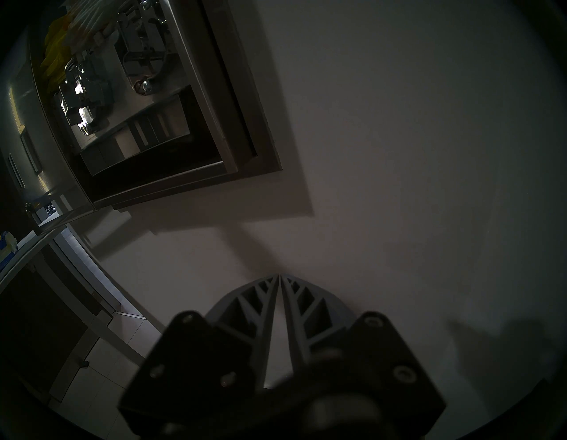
How much further from the camera does pixel (380, 196) appear to be than pixel (234, 75)? Use a full sentence. The depth of pixel (380, 196) exceeds that of pixel (234, 75) by 3.7 cm.
Pixel (144, 70) or pixel (414, 153): which one is farther away from the camera? Use a full sentence. Out of pixel (144, 70) and pixel (414, 153), the one further from the camera is pixel (414, 153).
What's the camera's distance to pixel (249, 279)? Use a full sentence. The camera's distance to pixel (249, 279) comes out to 39.3 cm.
Is pixel (280, 361) nearer than 40 cm to the camera or not? Write 1 for yes and 0 for no. 0
Are the camera and pixel (99, 356) separated by more than 60 cm? Write 1 for yes and 0 for no. 1
